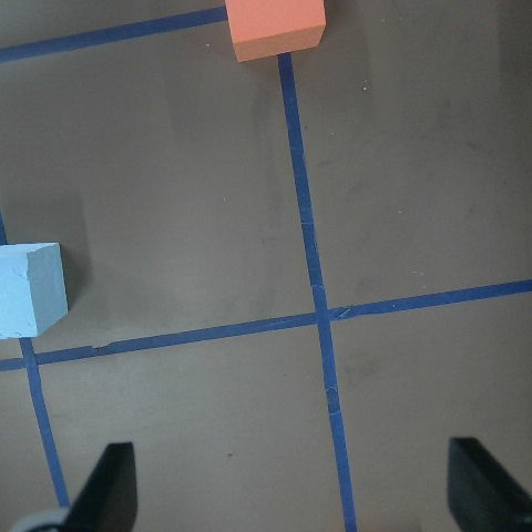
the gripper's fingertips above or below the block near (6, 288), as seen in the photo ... below
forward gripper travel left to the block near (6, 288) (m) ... 0.197
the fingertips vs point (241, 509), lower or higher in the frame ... higher
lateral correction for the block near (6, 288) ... left
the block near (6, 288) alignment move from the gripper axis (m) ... 0.181 left, then 0.020 up
